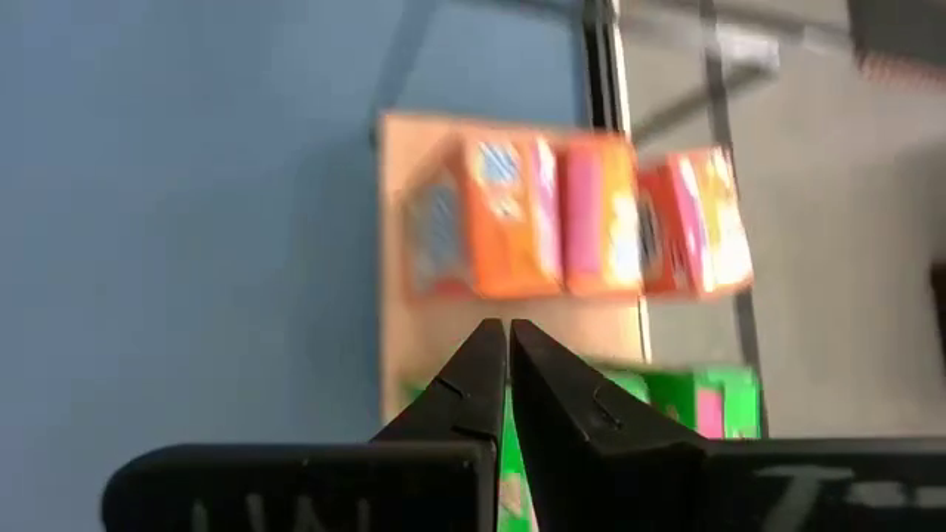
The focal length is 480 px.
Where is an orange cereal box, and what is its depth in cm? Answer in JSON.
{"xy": [698, 260], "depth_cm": 23.3}
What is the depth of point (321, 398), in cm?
32.2
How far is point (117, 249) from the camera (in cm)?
29.4
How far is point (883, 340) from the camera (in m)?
1.696
